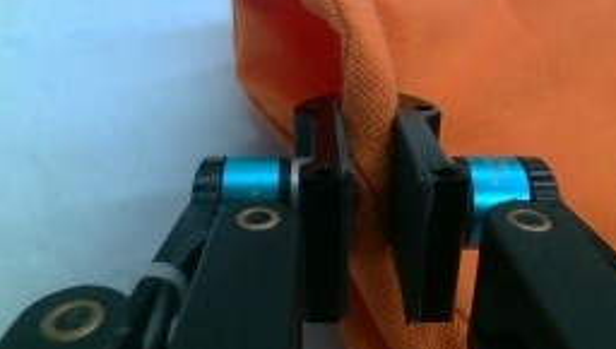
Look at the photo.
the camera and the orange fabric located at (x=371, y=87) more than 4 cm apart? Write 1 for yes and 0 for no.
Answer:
1
